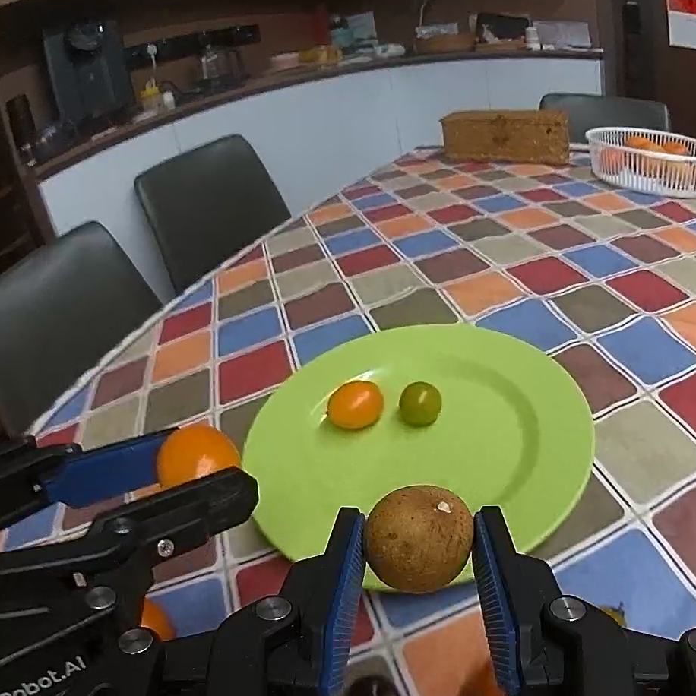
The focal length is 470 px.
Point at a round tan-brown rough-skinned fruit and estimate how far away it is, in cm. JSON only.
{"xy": [418, 530], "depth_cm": 10.9}
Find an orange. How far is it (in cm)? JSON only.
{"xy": [194, 452], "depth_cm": 14.0}
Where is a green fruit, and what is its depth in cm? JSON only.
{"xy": [418, 400], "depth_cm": 30.0}
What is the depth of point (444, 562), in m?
0.110
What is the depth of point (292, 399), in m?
0.328
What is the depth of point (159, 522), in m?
0.104
